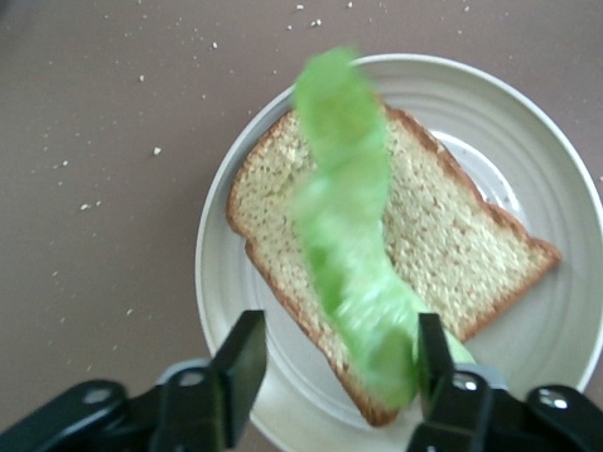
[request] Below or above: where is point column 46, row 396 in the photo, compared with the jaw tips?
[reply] Below.
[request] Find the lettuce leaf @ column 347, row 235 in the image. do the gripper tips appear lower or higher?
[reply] Lower.
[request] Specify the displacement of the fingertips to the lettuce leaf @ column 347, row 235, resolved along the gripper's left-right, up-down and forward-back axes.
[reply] 0.0 in to the right, 1.1 in up and 1.0 in forward.
